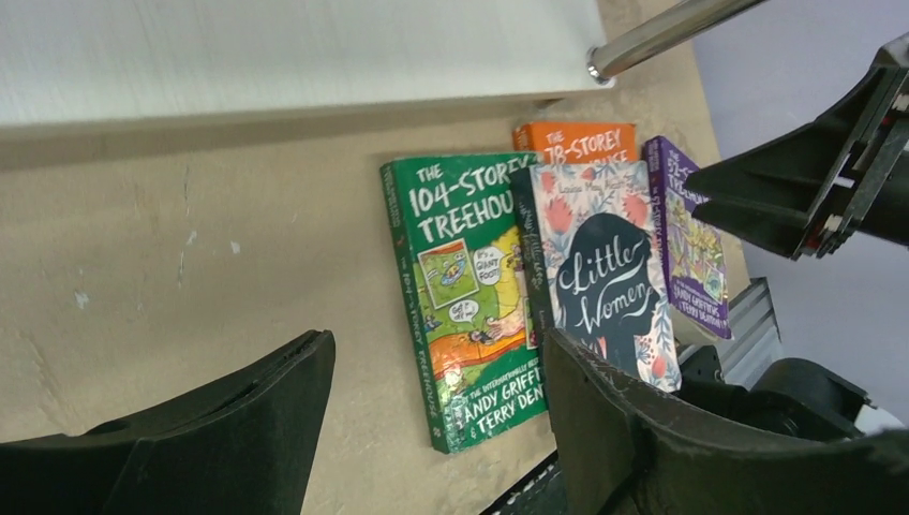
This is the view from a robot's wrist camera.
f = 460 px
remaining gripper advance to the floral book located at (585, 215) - 7.2 inches
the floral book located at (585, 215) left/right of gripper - right
